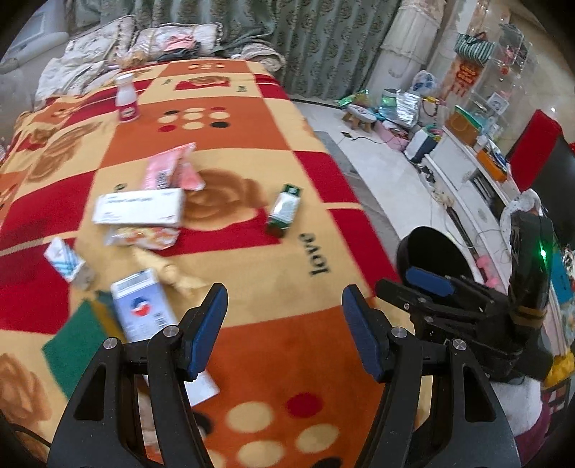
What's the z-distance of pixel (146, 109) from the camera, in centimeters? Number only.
37.1
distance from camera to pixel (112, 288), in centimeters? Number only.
14.8
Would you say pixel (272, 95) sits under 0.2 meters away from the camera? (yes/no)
no
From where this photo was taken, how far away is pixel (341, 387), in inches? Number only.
6.7
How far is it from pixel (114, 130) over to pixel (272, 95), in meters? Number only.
0.406
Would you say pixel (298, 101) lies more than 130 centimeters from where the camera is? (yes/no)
yes
